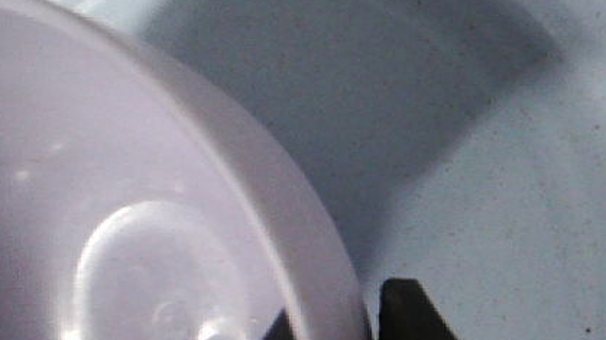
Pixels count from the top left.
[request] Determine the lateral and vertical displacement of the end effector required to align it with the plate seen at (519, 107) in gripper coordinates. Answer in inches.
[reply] Go 1.2in right and 1.1in up.
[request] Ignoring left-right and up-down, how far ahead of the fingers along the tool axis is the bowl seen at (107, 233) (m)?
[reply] Close to 0.044m.
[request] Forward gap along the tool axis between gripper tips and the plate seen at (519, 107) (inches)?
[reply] About 1.3in along the axis.
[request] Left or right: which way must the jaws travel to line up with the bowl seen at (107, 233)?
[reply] I'd say left.
